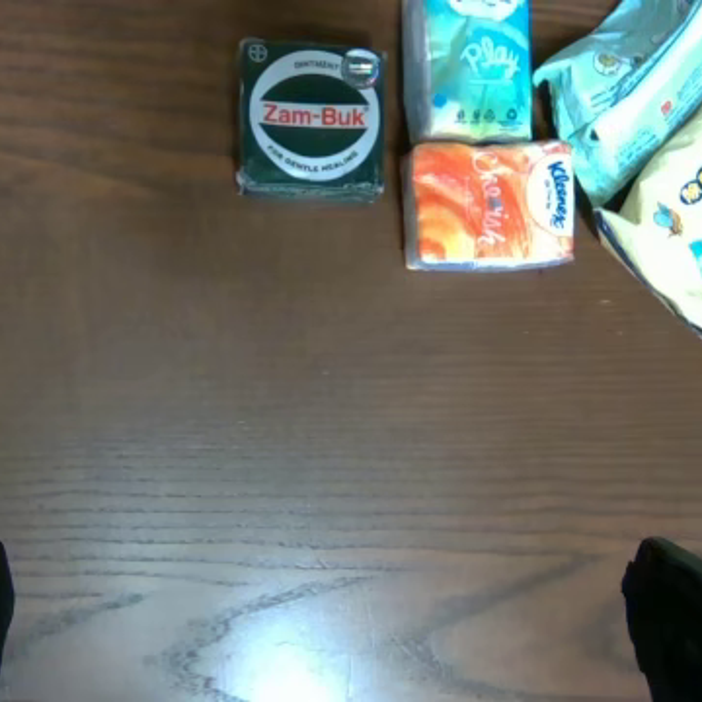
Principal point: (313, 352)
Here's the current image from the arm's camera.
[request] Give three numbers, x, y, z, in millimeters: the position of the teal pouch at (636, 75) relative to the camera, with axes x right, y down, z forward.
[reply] 138, -119, 270
